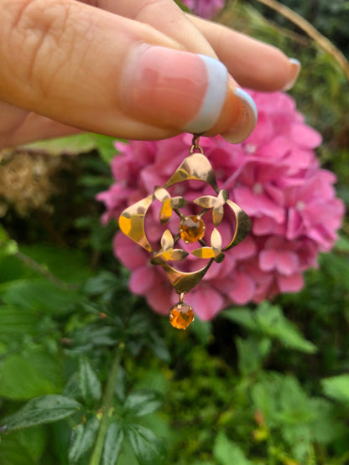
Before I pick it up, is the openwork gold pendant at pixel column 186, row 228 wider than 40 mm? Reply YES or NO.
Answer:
NO
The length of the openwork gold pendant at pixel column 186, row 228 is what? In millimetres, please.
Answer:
It's 37 mm long.
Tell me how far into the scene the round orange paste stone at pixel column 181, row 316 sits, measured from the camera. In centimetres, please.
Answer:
I'd say 12.7 cm.
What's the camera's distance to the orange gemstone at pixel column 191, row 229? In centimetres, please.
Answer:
Roughly 12.0 cm from the viewpoint.
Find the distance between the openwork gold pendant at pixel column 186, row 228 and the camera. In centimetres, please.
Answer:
The camera is 12.1 cm from the openwork gold pendant at pixel column 186, row 228.
